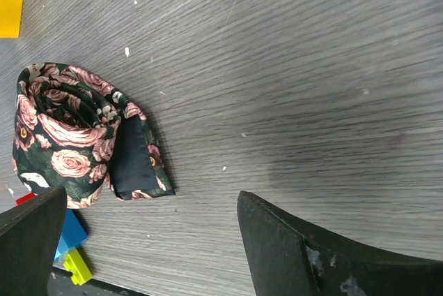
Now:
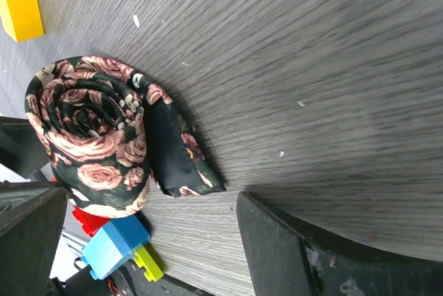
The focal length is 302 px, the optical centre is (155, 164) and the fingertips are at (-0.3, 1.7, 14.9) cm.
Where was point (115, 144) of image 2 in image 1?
[97, 137]
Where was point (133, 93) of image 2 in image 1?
[111, 106]
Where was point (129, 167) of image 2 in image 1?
[98, 162]
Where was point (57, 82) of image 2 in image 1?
[44, 79]
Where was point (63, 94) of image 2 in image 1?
[46, 91]
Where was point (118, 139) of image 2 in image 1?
[100, 134]
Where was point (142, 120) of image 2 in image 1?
[118, 126]
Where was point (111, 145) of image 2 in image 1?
[93, 137]
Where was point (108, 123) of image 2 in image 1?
[82, 124]
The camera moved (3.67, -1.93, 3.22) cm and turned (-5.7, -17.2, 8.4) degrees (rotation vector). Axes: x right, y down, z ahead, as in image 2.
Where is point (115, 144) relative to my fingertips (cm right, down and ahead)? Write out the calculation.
In image 1: (97, 137)
Lens distortion: small
Corrected for the turn = (97, 137) rotated by (5.7, 17.2, -8.4) degrees = (183, 109)
Parallax in x = 183 - 115 = 68 px
Pixels from centre = 183 - 155 = 28 px
Depth = (focal length × move right - pixels from centre × move ahead) / parallax = (302 × 3.67 - 28 × 3.22) / 68 = (1108.34 - 90.16) / 68 = 1018.18 / 68 = 15.0 cm
Right of the camera = (x - centre x) × depth / focal length = (115 - 155) × 15.0 / 302 = -2.0 cm
Down from the camera = (y - centre y) × depth / focal length = (144 - 164) × 15.0 / 302 = -1.0 cm
Offset = (right, down, depth) - fingertips = (-2.0, -1.0, 15.0) - (-0.3, 1.7, 14.9) = (-1.7, -2.7, 0.1) cm
Is that point where the fingertips would close? no
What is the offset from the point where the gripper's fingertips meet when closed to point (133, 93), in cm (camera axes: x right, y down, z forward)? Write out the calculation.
In image 1: (111, 106)
Lens distortion: small
Corrected for the turn = (111, 106) rotated by (5.7, 17.2, -8.4) degrees = (192, 75)
Parallax in x = 192 - 133 = 59 px
Pixels from centre = 192 - 155 = 37 px
Depth = (focal length × move right - pixels from centre × move ahead) / parallax = (302 × 3.67 - 37 × 3.22) / 59 = (1108.34 - 119.14) / 59 = 989.2 / 59 = 16.8 cm
Right of the camera = (x - centre x) × depth / focal length = (133 - 155) × 16.8 / 302 = -1.2 cm
Down from the camera = (y - centre y) × depth / focal length = (93 - 164) × 16.8 / 302 = -3.9 cm
Offset = (right, down, depth) - fingertips = (-1.2, -3.9, 16.8) - (-0.3, 1.7, 14.9) = (-0.9, -5.6, 1.9) cm
Is that point where the fingertips would close? no
